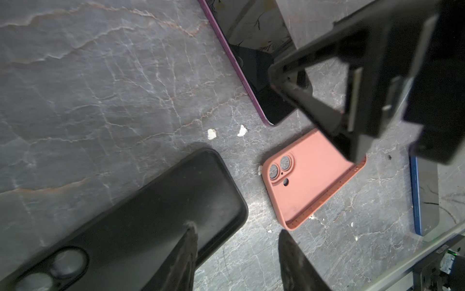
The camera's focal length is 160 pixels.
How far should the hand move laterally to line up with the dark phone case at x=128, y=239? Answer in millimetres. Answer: Left 77 mm.
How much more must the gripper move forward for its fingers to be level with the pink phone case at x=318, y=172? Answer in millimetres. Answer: 93 mm.
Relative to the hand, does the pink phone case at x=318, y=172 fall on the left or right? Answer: Right.
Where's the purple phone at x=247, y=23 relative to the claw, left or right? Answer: Right.
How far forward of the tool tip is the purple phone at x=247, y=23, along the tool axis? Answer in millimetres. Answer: 118 mm.
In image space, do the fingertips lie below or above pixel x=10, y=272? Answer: Above.
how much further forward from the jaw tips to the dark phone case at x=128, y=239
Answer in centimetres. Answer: 1.4 cm.
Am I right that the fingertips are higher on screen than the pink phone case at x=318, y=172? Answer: No.
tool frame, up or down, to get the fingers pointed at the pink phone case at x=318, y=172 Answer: Down.
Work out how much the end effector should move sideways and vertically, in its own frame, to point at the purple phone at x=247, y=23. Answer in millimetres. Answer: Right 11 mm and up 113 mm.
